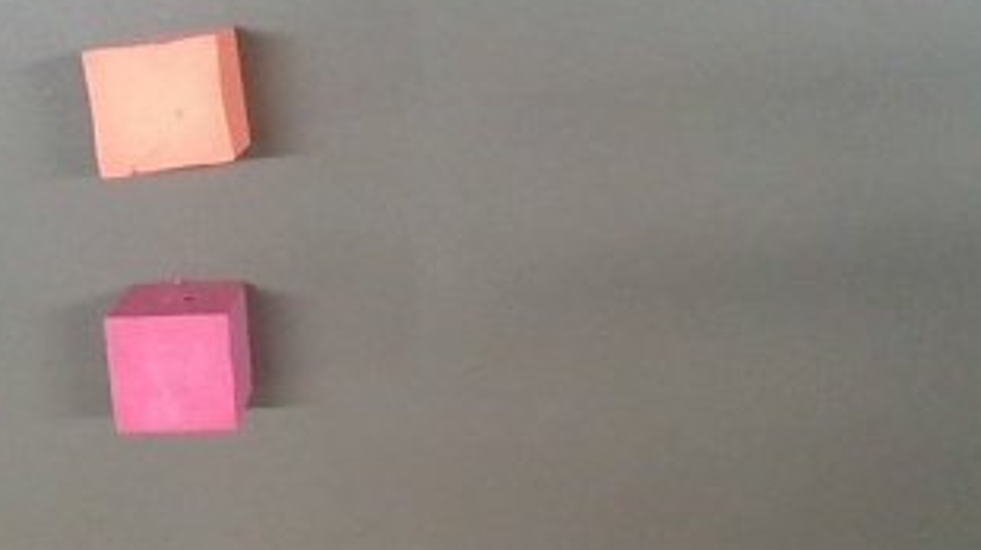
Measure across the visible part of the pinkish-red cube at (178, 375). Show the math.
Real size ≈ 7.2 cm
Edges: (175, 287), (180, 432)
Size in pixels = sqrt((180 - 175)^2 + (432 - 287)^2) = 145 px
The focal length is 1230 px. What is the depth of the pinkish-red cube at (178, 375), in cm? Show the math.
Depth = focal length * real size / size in pixels = 1230 * 7.2 / 145 = 61.1 cm
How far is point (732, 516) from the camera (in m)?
0.66
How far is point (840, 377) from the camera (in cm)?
64.1
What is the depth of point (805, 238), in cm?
62.4
